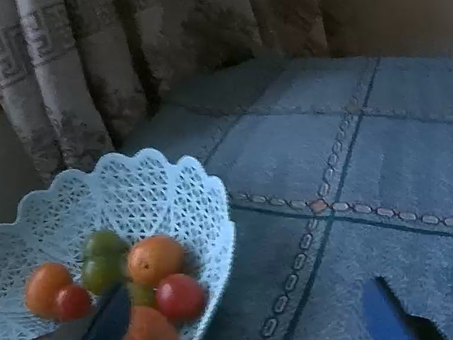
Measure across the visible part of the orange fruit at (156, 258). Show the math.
True size ≈ 3.7 cm
Endpoints: (129, 274), (180, 244)
Size in pixels = sqrt((180 - 129)^2 + (274 - 244)^2) = 59 px
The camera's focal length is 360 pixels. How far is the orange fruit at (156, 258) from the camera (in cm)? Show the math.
Distance = focal length * true size / size in pixels = 360 * 3.7 / 59 = 22.6 cm
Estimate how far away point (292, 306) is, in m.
0.20
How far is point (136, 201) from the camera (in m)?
0.28
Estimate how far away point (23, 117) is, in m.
0.28
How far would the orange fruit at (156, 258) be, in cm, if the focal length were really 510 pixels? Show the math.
Distance = focal length * true size / size in pixels = 510 * 3.7 / 59 = 32.0 cm
